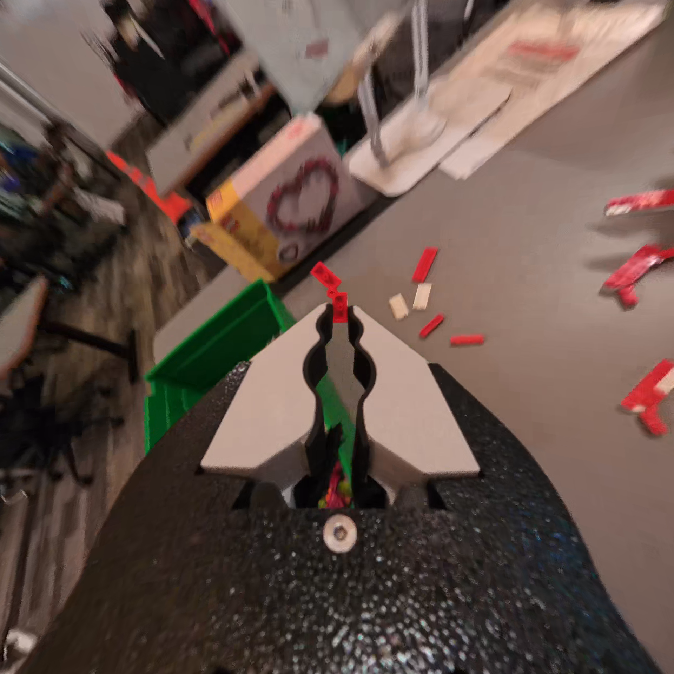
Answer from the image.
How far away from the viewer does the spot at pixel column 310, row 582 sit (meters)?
approx. 0.044 meters

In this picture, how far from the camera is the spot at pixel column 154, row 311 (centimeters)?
approx. 237.5 centimeters

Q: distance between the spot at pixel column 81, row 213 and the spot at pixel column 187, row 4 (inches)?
approx. 170.4 inches

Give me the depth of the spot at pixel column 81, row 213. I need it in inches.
approx. 195.5 inches

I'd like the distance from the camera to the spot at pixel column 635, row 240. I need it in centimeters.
approx. 26.8 centimeters

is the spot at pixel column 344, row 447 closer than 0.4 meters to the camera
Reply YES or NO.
YES

